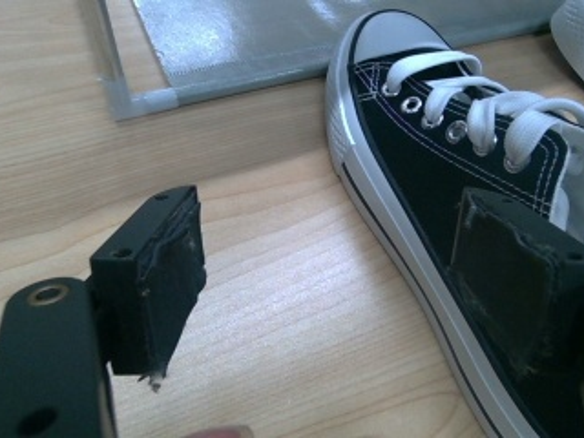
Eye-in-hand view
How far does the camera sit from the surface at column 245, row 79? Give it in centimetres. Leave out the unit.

24.0

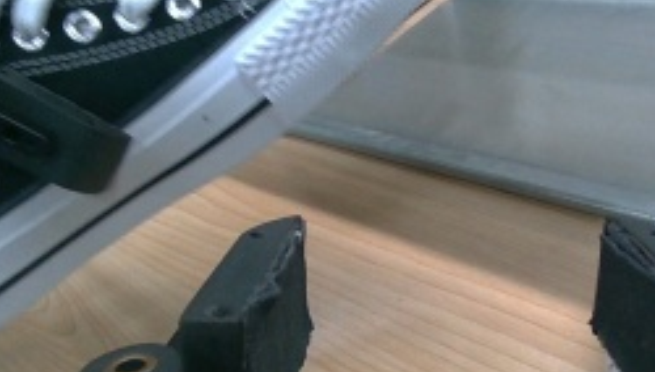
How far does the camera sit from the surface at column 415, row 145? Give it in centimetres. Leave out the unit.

37.3

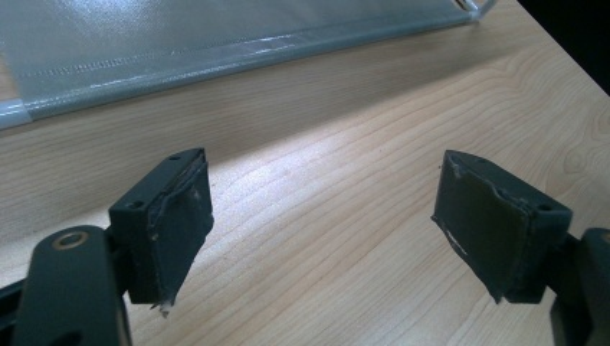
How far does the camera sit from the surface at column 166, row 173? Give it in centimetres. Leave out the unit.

8.5

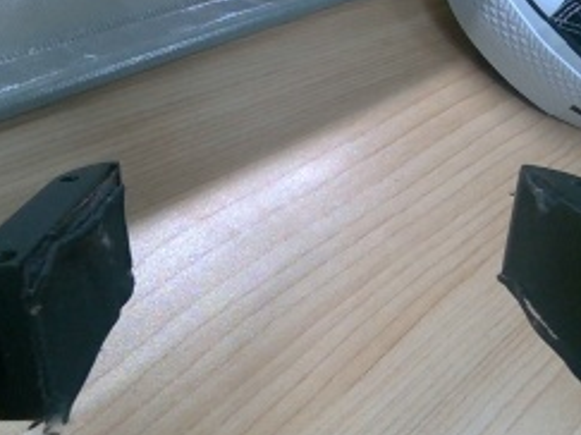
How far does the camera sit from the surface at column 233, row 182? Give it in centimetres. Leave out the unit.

19.7

